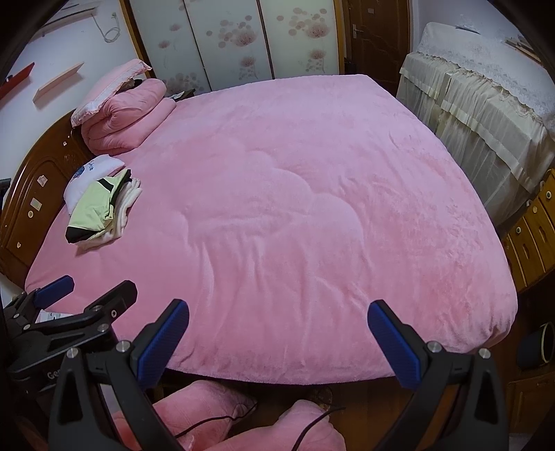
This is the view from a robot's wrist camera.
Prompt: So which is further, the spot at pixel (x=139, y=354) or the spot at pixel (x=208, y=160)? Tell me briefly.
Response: The spot at pixel (x=208, y=160) is the more distant one.

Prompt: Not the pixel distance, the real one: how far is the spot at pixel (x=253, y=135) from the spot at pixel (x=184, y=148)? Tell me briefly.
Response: It comes to 312 millimeters.

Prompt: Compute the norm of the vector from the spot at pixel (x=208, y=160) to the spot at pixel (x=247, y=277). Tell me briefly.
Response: About 473 millimeters, straight-line.

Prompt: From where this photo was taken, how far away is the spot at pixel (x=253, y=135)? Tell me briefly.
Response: Estimated at 738 millimeters.

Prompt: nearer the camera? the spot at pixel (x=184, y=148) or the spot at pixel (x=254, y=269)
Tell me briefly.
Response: Should be the spot at pixel (x=254, y=269).

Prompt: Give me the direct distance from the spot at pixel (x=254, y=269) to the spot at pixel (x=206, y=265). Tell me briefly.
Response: Looks like 113 millimeters.

